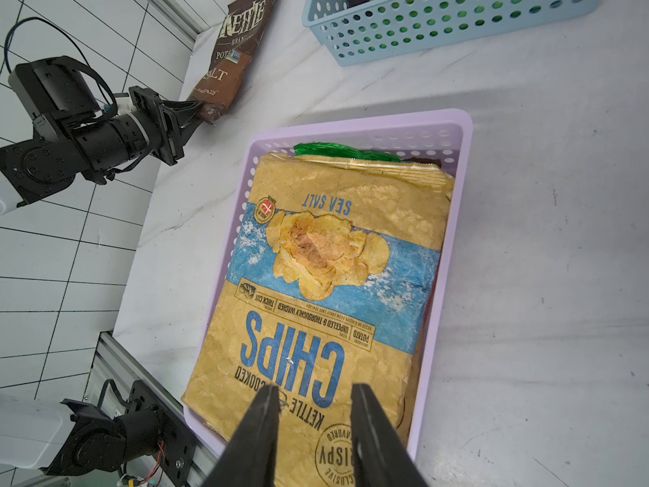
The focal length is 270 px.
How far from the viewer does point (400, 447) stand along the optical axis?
0.067 metres

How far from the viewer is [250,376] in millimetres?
273

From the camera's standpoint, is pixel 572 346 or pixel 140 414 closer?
pixel 572 346

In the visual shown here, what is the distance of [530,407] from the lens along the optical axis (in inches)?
9.13

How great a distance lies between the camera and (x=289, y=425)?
24.8 cm

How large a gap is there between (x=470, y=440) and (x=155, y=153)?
1.750 feet

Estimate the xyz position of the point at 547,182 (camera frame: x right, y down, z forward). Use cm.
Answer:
(20.2, -5.1, 25.6)

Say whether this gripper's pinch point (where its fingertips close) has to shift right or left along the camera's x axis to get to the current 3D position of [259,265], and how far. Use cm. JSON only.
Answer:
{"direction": "left", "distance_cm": 6.6}

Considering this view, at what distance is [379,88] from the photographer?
36.6 cm

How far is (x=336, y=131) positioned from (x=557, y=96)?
0.684ft

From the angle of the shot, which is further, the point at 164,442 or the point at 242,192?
the point at 164,442

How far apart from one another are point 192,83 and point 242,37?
20.7cm

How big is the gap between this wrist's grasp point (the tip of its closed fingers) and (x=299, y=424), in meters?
0.182

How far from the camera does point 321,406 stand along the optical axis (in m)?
0.240

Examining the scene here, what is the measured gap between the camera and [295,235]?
10.65 inches

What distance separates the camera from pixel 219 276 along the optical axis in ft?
1.098

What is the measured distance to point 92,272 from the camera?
23.40 inches

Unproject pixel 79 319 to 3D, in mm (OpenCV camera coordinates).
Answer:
(-552, 161, 588)

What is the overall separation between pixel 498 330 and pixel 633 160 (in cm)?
16.6

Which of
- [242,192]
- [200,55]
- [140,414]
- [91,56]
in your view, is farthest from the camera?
[200,55]

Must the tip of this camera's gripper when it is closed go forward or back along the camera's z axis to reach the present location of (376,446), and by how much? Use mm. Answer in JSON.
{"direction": "back", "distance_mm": 29}

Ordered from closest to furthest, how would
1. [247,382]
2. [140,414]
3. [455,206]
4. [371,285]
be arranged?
[455,206], [371,285], [247,382], [140,414]

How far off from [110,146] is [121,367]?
0.433m

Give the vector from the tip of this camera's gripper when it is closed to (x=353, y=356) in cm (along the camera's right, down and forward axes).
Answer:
(2.8, 4.1, 14.3)

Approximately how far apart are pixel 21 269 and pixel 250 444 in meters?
0.715

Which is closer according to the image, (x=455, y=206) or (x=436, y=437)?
(x=455, y=206)

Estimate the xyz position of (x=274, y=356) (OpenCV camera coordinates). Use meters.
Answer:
(-0.050, 0.103, 0.265)
